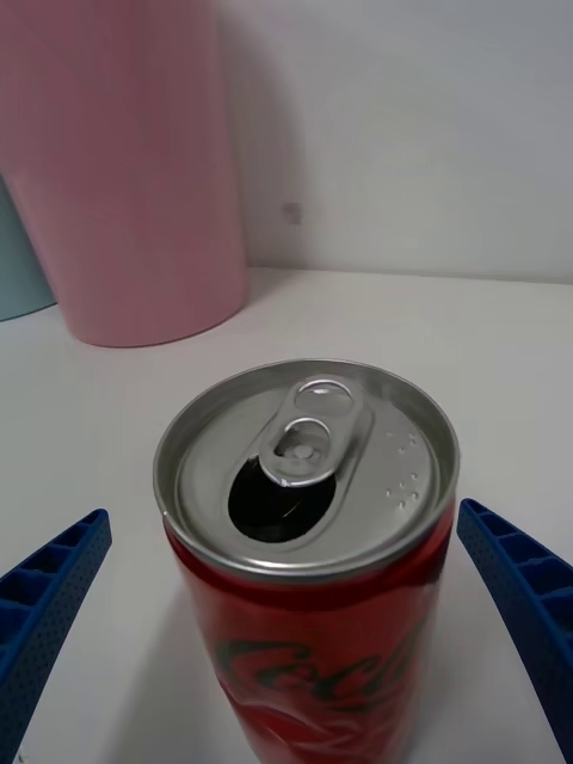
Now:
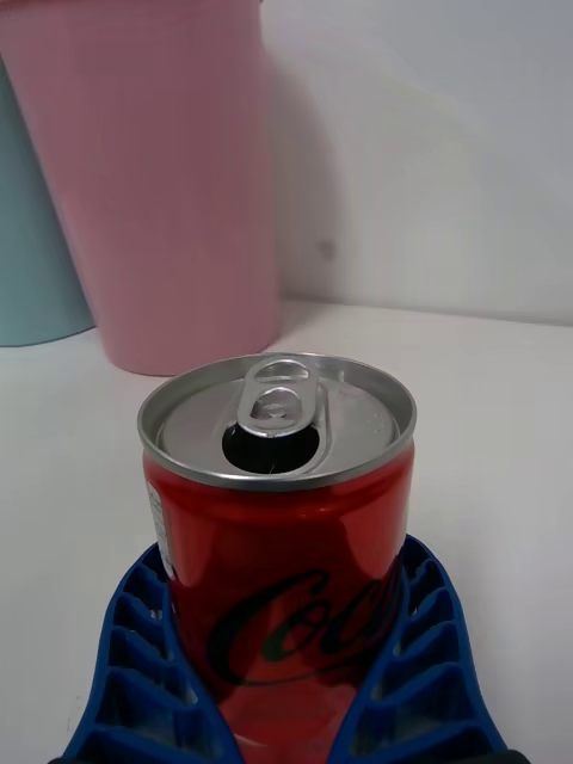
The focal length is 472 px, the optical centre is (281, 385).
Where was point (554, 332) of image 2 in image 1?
[523, 286]
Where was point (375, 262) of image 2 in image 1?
[341, 223]
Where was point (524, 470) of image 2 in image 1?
[492, 421]
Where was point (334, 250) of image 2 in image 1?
[300, 213]
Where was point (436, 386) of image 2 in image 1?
[405, 344]
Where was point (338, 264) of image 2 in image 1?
[304, 227]
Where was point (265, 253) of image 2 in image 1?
[226, 217]
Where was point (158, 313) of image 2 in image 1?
[116, 283]
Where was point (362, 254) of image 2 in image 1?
[328, 216]
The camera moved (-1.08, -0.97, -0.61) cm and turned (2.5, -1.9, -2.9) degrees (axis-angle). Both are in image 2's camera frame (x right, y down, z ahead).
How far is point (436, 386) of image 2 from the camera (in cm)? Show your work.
Match in image 1: (405, 344)
Lens distortion: small
Without the rotation = (405, 344) rotated by (-2.5, 1.9, 2.9) degrees = (423, 371)
Disparity in y = 371 − 386 = -15 px
Pixels from centre = 371 − 385 = -14 px
Depth = (focal length × move down − pixels from centre × move ahead) / disparity = (472 × (-0.97) − (-14) × (-0.61)) / (-15) = (-457.84 − 8.54) / (-15) = -466.38 / (-15) = 31.1 cm
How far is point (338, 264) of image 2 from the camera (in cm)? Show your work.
Match in image 1: (304, 227)
Lens distortion: small
Without the rotation = (304, 227) rotated by (-2.5, 1.9, 2.9) degrees = (327, 251)
Disparity in y = 251 − 264 = -13 px
Pixels from centre = 251 − 385 = -134 px
Depth = (focal length × move down − pixels from centre × move ahead) / disparity = (472 × (-0.97) − (-134) × (-0.61)) / (-13) = (-457.84 − 81.74) / (-13) = -539.58 / (-13) = 41.5 cm
